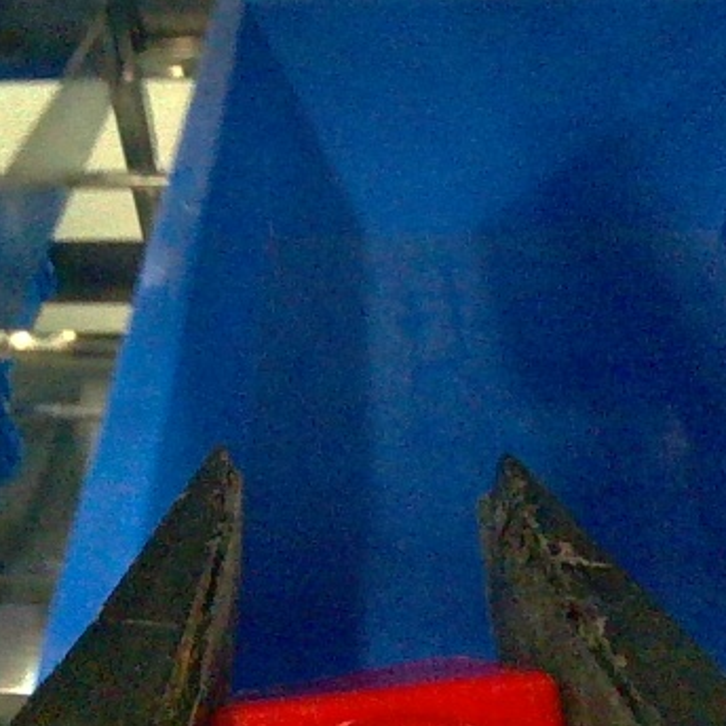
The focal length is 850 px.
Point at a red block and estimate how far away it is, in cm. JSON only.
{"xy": [391, 720], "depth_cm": 7.1}
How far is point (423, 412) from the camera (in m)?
0.474
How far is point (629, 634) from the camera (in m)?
0.069
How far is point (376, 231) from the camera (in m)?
0.590
